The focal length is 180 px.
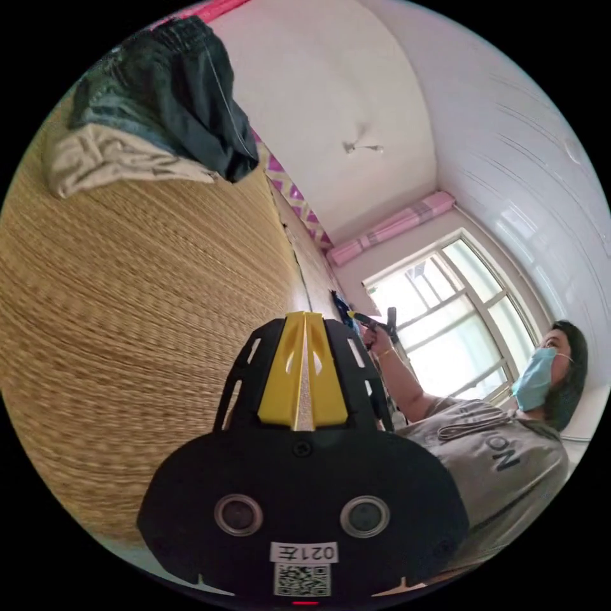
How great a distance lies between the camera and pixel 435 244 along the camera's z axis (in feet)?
8.315

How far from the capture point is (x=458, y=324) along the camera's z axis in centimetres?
217.0

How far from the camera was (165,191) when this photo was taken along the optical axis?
0.765 feet

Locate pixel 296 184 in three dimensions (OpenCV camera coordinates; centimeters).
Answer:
(-15.3, -178.2, 216.6)

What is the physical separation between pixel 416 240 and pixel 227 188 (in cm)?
316.4

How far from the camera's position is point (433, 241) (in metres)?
2.510

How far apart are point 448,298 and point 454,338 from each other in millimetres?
642

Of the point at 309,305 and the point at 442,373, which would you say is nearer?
the point at 309,305

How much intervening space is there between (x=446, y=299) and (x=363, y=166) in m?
2.402

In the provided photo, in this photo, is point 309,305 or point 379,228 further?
point 379,228

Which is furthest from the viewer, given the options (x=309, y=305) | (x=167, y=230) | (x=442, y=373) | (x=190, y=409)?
(x=442, y=373)

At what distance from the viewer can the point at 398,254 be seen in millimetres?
2747

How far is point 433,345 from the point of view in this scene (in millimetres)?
2285

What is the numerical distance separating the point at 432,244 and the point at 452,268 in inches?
20.93

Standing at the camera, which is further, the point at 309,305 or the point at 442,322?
the point at 442,322

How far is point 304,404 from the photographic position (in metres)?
0.341

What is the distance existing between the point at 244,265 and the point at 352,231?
3.199 m

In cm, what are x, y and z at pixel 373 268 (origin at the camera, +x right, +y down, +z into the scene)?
(112.9, -73.8, 288.0)

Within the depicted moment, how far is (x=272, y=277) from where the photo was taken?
0.522 meters

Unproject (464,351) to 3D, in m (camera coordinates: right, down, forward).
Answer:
(2.333, 0.577, 2.015)

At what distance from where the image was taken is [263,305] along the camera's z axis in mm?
405

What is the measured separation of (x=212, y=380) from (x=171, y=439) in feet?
0.297

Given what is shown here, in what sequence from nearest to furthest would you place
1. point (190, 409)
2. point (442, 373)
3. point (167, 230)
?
point (190, 409) < point (167, 230) < point (442, 373)
